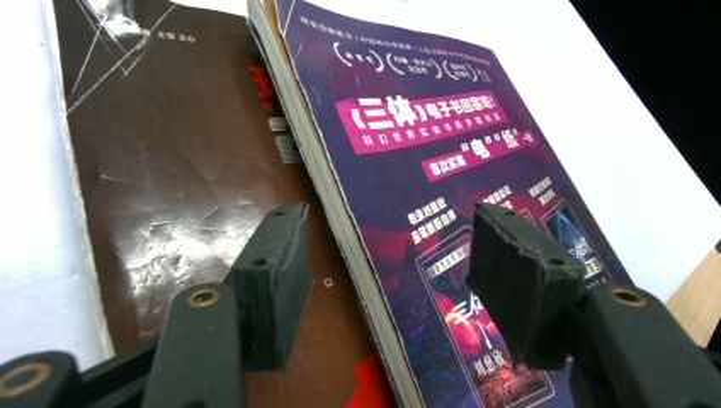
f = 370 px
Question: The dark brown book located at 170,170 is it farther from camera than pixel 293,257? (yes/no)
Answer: yes

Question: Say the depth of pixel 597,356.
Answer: Roughly 6.0 cm.

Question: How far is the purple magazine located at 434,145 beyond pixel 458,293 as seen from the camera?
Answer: That's about 3.5 cm.

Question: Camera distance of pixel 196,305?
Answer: 6.4 cm or so.

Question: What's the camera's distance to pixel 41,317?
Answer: Estimated at 9.3 cm.

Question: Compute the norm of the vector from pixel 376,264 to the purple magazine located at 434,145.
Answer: Looks like 7.7 cm.

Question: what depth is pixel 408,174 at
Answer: 15.2 cm or so.

